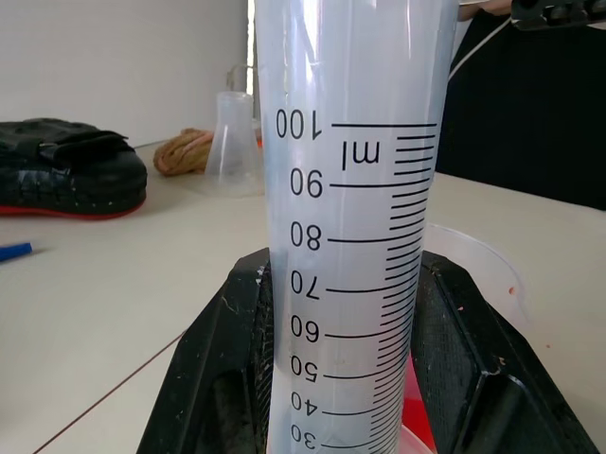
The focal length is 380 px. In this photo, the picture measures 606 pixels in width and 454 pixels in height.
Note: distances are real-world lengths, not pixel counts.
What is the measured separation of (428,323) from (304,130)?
0.153 ft

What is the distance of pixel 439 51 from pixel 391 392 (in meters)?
0.072

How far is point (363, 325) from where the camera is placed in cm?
7.5

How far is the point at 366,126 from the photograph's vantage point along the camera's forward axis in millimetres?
62

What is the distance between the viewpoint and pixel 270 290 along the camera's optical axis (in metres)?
0.082

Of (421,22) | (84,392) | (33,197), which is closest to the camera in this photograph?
(421,22)

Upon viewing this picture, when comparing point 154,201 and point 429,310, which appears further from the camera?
point 154,201

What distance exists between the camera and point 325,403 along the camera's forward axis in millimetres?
81

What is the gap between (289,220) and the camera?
0.072 m

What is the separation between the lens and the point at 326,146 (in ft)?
0.209

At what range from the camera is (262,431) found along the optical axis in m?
0.066

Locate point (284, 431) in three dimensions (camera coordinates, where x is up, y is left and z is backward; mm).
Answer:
(-49, 4, -89)

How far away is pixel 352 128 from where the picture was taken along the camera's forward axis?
0.203ft

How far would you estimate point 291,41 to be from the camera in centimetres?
6.3

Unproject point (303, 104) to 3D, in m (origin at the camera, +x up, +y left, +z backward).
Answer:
(0.021, 0.000, -0.064)

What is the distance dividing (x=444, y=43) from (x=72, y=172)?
0.432 m

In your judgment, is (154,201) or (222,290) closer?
(222,290)

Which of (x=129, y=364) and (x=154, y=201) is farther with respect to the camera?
(x=154, y=201)

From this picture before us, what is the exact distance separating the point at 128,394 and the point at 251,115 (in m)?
0.387

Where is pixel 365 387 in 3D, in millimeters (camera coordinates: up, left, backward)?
(-34, -14, -81)

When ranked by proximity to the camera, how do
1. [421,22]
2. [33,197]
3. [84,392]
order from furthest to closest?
[33,197] → [84,392] → [421,22]
